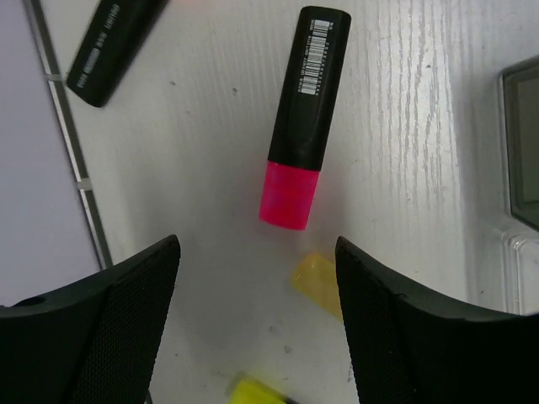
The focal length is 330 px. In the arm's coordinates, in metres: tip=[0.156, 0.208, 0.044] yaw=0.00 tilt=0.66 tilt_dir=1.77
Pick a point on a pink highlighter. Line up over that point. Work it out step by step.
Pink highlighter: at (318, 46)
Going straight down, the gripper lands at: (265, 227)
Offset right in the picture ≈ 0.024 m
Offset up in the picture ≈ 0.088 m
Picture right, in the arm's axes = (cos(yaw), sin(yaw)) = (cos(0.00), sin(0.00)) = (1.000, 0.000)
Picture up, in the arm's axes = (-sin(yaw), cos(yaw)) = (0.000, 1.000)
Move = offset right * picture right + offset up * picture up = 0.024 * (1.000, 0.000) + 0.088 * (0.000, 1.000) = (0.024, 0.088) m
Goal = tip + move = (0.156, 0.208) + (0.024, 0.088) = (0.180, 0.296) m
Length of the move = sqrt(0.024^2 + 0.088^2) = 0.091 m
Lined up before the move (within 0.02 m)? 0.091 >= 0.02, so no
